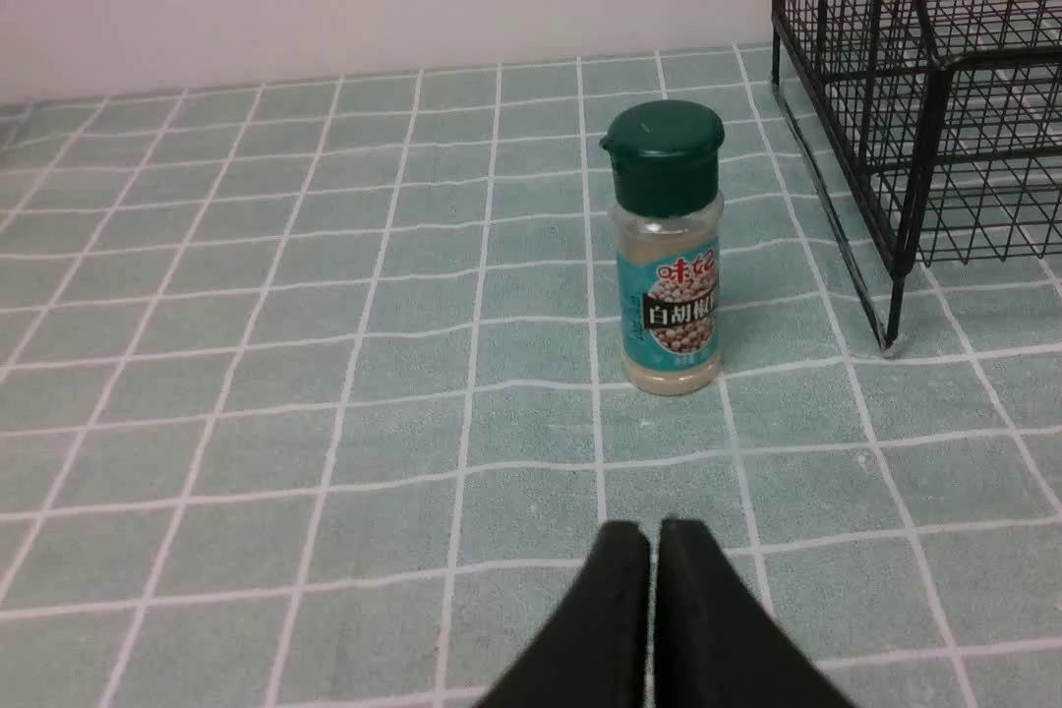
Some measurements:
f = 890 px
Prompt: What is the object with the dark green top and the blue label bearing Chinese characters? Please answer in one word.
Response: Bottle

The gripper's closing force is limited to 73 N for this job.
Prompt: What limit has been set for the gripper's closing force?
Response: 73 N

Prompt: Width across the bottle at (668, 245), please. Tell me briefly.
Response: Just about 3.4 centimeters.

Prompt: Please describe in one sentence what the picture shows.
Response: A small seasoning bottle with a green cap stands on a pale green surface with a white grid pattern, with a black wire mesh structure at the upper right and dark gripper fingers at the bottom edge.

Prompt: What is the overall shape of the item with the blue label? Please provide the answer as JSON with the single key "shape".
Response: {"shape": "cylindrical"}

